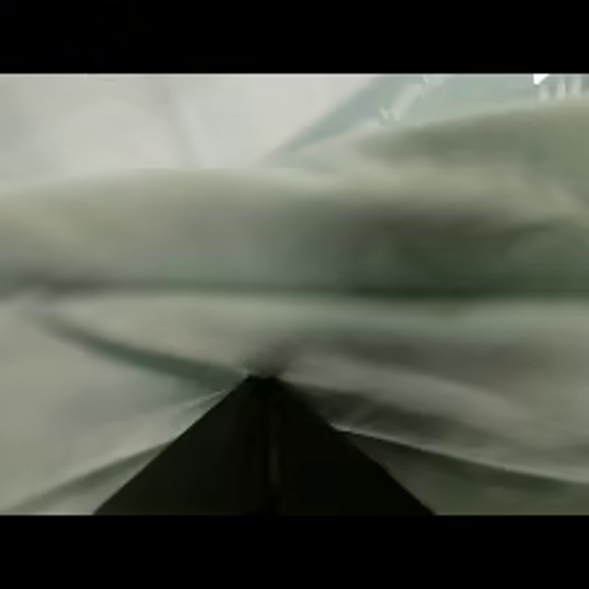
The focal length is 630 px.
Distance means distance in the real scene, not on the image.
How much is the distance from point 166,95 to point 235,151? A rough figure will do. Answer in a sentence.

Going straight from point 166,95 to point 235,151 covers 0.03m.

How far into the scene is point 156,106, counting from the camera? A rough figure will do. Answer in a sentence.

As far as I can tell, point 156,106 is 0.21m from the camera.

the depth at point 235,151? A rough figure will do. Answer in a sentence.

The photo places point 235,151 at a depth of 0.24m.

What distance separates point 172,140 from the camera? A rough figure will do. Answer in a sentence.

From the lens, point 172,140 is about 0.22m away.

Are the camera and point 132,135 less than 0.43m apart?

yes

